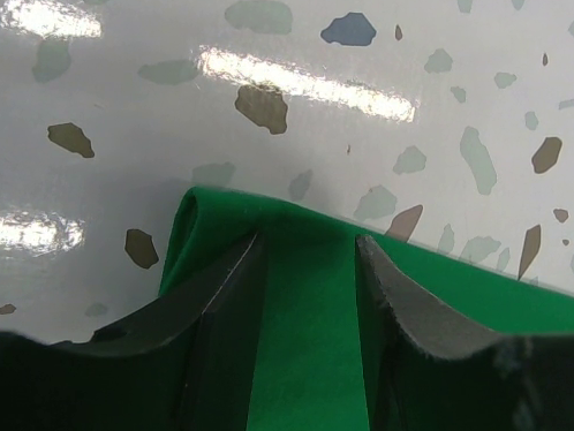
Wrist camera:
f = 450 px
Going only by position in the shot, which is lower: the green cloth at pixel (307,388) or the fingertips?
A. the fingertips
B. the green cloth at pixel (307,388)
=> B. the green cloth at pixel (307,388)
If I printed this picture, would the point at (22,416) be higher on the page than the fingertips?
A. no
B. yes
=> A. no
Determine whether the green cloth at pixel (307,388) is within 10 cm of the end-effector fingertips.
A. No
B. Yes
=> B. Yes
